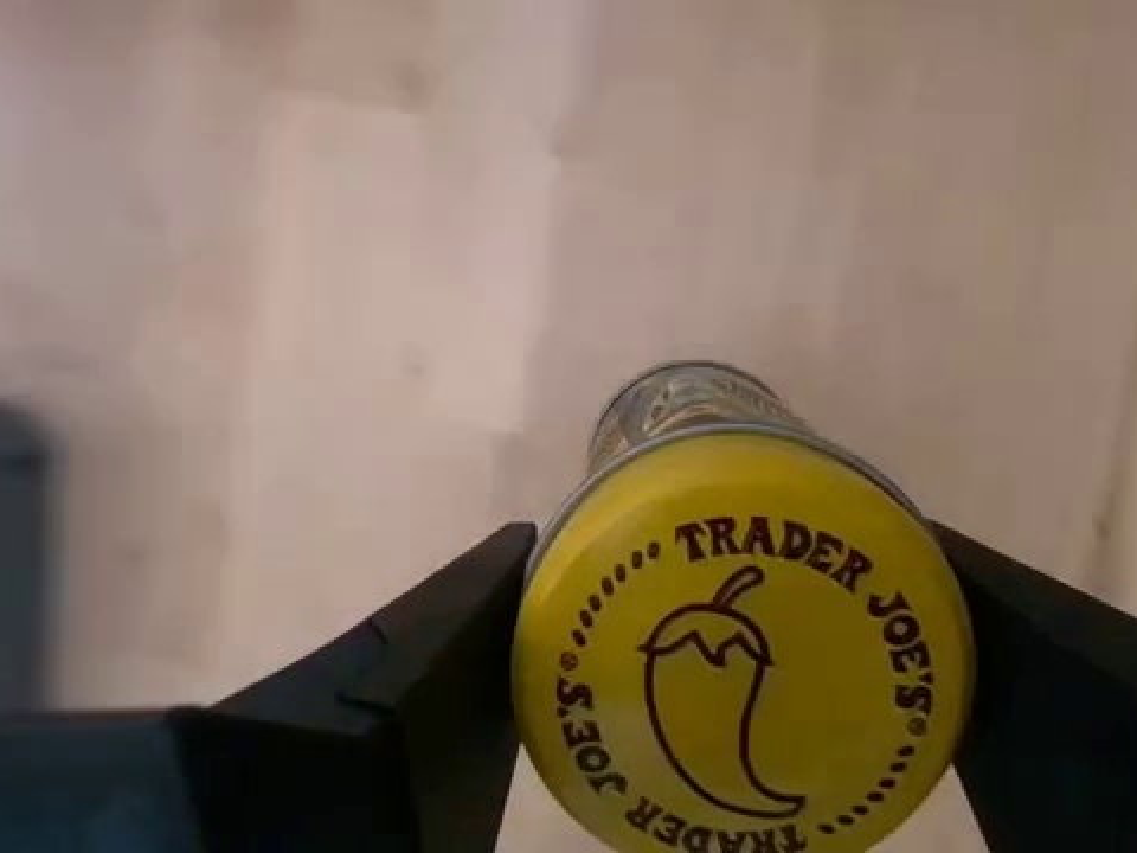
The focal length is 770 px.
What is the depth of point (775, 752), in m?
0.076
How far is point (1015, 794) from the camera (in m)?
0.077
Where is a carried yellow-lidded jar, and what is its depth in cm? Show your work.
Position in the image: (744, 650)
Edges: (540, 541), (953, 748)
Size in the image = √((953 − 540)² + (748 − 541)²) = 462 px
Actual size ≈ 4.7 cm
Depth = focal length × actual size ÷ size in the image = 770 × 4.7 ÷ 462 = 7.8 cm
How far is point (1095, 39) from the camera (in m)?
0.233
